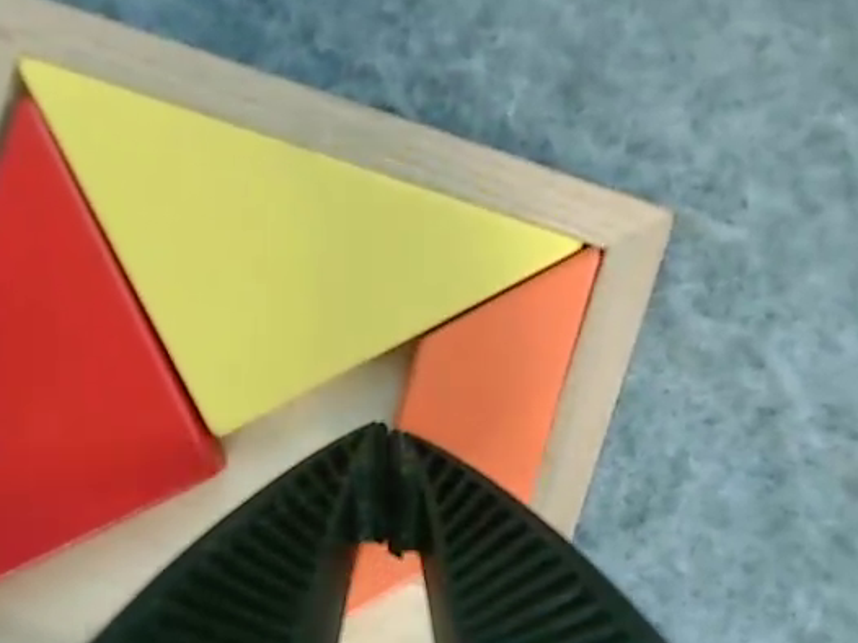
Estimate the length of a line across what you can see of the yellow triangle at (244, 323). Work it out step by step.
Real size: about 4.5 cm
Edges: (210, 428), (303, 148)
Size in pixels = sqrt((303 - 210)^2 + (428 - 148)^2) = 295 px
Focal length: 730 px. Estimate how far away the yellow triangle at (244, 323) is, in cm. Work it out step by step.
Distance = focal length * real size / size in pixels = 730 * 4.5 / 295 = 11.1 cm
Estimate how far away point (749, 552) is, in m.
0.125
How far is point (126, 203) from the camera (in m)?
0.111
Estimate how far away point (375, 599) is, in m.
0.121
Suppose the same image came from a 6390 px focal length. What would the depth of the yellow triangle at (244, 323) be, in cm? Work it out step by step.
Distance = focal length * real size / size in pixels = 6390 * 4.5 / 295 = 97.5 cm
